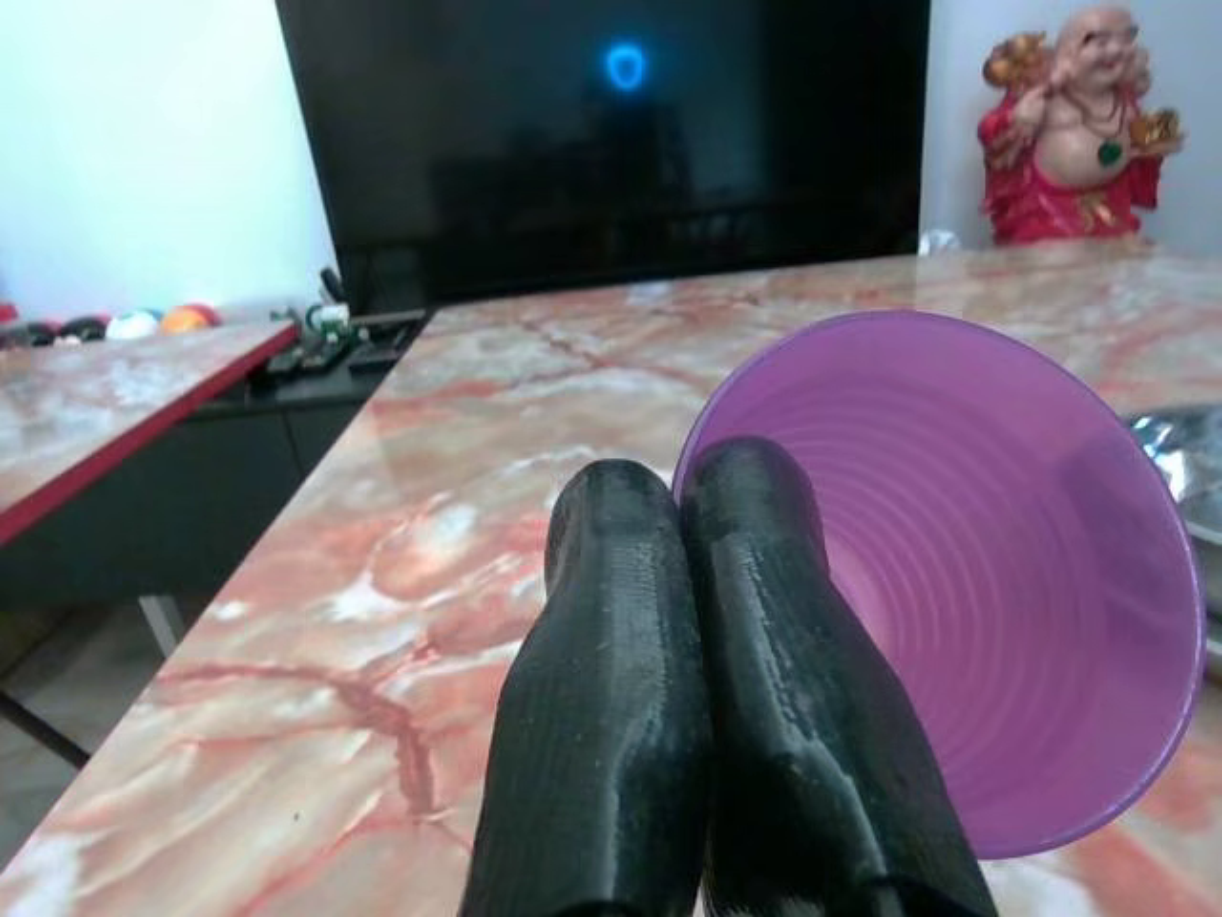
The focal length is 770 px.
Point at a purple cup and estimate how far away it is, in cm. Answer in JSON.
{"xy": [1007, 539], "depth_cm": 13.7}
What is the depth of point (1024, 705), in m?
0.125
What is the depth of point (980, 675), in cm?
13.6
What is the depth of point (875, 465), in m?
0.146
